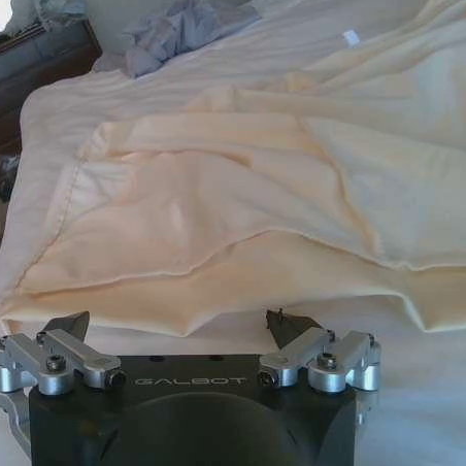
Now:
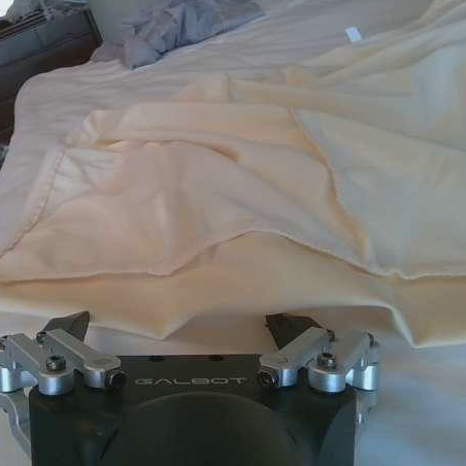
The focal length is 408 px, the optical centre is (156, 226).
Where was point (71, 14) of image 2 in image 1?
[69, 25]
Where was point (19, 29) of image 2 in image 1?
[18, 42]
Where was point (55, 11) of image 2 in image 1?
[53, 23]
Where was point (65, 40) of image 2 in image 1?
[64, 51]
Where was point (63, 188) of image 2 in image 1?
[80, 201]
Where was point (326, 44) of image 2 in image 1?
[325, 47]
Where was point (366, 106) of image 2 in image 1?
[368, 111]
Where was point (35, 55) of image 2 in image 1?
[36, 67]
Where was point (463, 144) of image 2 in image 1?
[462, 143]
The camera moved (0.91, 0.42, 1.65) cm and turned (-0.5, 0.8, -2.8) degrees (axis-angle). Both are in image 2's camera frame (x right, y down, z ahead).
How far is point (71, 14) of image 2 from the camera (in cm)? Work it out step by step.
Match in image 1: (69, 25)
Lens distortion: small
Without the rotation = (69, 25) rotated by (0.5, -0.8, 2.8) degrees = (73, 16)
Shift in x = 73 − 71 = 2 px, too small to triangulate
Depth ≈ 269.3 cm
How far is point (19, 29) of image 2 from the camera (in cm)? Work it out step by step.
Match in image 1: (18, 42)
Lens distortion: small
Without the rotation = (18, 42) rotated by (0.5, -0.8, 2.8) degrees = (20, 30)
Shift in x = 20 − 19 = 1 px, too small to triangulate
Depth ≈ 266.0 cm
